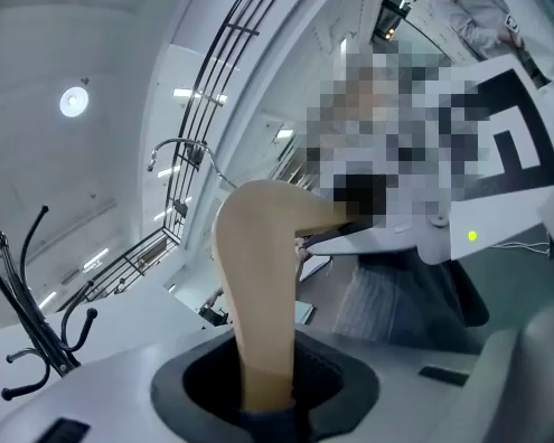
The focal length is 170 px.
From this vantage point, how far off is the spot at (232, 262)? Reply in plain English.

From the viewpoint of this photo, the spot at (232, 262) is 8.5 cm away.

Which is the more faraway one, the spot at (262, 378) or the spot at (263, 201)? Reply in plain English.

Of the spot at (262, 378) and the spot at (263, 201), the more remote from the camera is the spot at (263, 201).

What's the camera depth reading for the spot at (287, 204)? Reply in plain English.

The range from the camera to the spot at (287, 204) is 11.8 cm.

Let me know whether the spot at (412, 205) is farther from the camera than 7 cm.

Yes

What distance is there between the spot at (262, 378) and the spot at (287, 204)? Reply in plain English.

The Euclidean distance from the spot at (262, 378) to the spot at (287, 204) measures 10.7 cm.

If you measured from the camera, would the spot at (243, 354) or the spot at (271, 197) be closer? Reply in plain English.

Of the spot at (243, 354) and the spot at (271, 197), nearest the camera position is the spot at (243, 354).

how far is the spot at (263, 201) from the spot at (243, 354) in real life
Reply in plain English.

The Euclidean distance from the spot at (243, 354) to the spot at (263, 201) measures 8.9 cm.

